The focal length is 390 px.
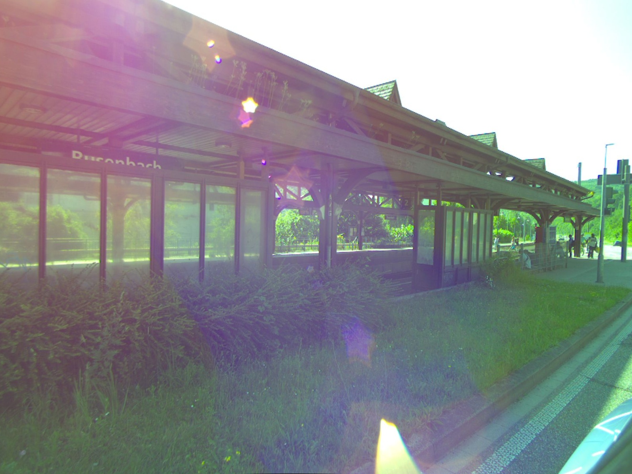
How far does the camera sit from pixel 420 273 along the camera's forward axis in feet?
37.0

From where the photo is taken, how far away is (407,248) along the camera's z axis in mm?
34795

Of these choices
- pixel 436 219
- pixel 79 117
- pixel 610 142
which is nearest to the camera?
pixel 79 117

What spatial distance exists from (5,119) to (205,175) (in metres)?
2.67

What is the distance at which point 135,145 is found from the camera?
6323mm

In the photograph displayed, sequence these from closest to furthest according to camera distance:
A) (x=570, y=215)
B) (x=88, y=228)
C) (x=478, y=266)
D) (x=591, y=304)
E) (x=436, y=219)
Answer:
(x=88, y=228)
(x=591, y=304)
(x=436, y=219)
(x=478, y=266)
(x=570, y=215)

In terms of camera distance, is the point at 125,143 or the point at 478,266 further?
the point at 478,266

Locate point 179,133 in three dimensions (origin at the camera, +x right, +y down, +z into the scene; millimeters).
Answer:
(-1950, -1417, 5461)

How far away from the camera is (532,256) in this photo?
16.2m

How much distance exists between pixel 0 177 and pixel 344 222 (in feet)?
125

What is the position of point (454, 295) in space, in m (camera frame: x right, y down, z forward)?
(3.02, 1.23, 8.81)

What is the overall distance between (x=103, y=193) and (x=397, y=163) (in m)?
5.42

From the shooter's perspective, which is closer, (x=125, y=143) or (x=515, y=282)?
(x=125, y=143)

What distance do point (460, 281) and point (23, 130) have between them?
1083 cm

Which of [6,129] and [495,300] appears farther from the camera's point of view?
[495,300]

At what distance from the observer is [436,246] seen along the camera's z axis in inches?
429

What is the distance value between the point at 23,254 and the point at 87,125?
15.3 m

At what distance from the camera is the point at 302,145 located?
5.89 meters

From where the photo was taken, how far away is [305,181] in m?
8.86

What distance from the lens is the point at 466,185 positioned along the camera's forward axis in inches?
469

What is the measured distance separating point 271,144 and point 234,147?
2.49 ft

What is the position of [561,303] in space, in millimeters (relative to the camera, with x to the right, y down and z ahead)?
(4769, 1235, 7951)

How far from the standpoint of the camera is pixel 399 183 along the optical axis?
12.2m
